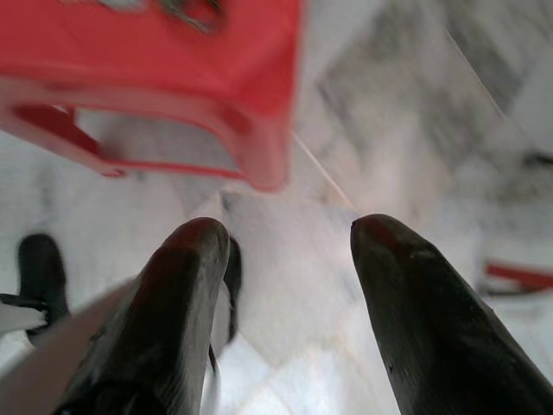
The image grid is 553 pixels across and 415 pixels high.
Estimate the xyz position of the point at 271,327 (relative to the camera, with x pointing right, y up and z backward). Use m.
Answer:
(-0.007, -0.228, -0.651)

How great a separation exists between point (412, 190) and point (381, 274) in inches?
24.82

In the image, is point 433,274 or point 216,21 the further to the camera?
point 216,21

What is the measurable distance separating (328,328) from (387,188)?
11.26 inches

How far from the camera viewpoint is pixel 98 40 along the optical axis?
185 mm

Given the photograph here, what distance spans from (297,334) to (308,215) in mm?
224

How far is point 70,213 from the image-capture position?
2.040ft

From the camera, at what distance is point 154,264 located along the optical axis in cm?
7.2

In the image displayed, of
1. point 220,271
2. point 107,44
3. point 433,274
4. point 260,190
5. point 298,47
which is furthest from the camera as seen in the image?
point 260,190

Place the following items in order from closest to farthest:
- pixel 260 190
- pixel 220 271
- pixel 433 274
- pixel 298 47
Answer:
pixel 433 274 < pixel 220 271 < pixel 298 47 < pixel 260 190

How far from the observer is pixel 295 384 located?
65.7 centimetres

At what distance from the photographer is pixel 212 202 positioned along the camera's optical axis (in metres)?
0.64

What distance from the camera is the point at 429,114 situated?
0.66 metres

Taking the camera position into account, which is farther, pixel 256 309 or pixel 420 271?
pixel 256 309

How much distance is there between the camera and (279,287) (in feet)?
2.13

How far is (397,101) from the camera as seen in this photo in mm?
658

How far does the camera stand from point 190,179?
0.64 metres

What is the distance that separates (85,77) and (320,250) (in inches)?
20.68

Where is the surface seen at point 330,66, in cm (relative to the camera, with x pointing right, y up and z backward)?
(10.3, 26.1, -65.1)

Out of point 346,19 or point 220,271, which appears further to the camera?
point 346,19

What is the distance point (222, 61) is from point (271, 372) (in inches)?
23.93

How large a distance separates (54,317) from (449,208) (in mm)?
753

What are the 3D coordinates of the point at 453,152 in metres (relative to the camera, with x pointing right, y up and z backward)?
(0.342, 0.101, -0.665)
